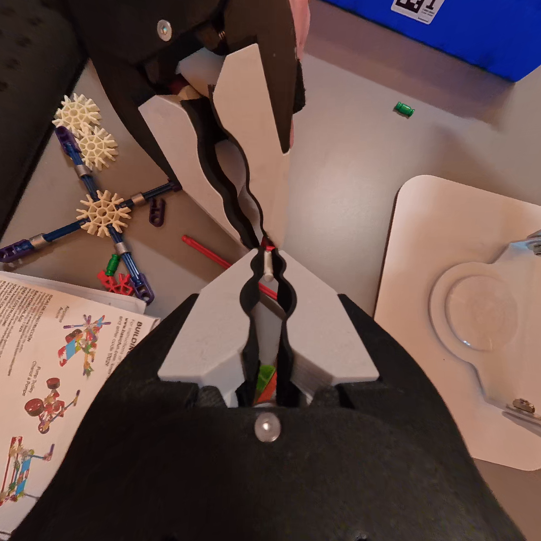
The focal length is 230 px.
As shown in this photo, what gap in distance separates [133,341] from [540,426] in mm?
280

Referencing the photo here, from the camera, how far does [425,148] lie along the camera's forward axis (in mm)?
218

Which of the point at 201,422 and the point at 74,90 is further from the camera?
the point at 74,90

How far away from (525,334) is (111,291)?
34.7 centimetres

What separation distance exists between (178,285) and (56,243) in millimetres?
104

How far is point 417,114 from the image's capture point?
0.22 meters

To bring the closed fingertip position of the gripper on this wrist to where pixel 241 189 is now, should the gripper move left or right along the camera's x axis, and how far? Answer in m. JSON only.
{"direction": "left", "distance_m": 0.026}

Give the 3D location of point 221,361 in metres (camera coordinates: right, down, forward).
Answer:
(-0.014, 0.027, 0.067)

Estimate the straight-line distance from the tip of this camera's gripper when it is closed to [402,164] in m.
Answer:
0.16

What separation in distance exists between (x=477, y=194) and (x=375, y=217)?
0.330 feet

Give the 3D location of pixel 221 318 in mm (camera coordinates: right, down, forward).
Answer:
(-18, 17, 82)

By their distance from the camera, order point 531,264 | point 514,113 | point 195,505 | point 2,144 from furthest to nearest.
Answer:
point 514,113 → point 531,264 → point 2,144 → point 195,505

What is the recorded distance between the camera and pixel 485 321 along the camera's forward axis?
0.19m

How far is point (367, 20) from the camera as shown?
23.2 centimetres

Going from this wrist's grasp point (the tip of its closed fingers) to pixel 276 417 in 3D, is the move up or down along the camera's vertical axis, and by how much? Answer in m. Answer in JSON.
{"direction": "down", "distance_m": 0.048}

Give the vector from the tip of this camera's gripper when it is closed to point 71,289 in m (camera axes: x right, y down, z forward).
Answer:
(-0.158, 0.030, 0.027)

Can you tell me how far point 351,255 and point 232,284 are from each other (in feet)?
0.44

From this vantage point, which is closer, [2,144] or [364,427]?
[364,427]

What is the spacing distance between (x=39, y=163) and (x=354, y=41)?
1.033ft

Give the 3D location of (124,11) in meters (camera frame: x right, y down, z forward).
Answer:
(-0.057, -0.101, 0.088)

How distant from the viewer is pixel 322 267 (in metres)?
0.20

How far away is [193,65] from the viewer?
4.35 inches

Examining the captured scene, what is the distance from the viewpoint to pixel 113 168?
0.20 metres

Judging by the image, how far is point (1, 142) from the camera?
17.3 centimetres

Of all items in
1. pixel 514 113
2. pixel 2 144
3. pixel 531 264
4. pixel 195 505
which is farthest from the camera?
pixel 514 113

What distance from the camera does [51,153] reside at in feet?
0.64

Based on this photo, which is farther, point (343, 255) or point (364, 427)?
point (343, 255)
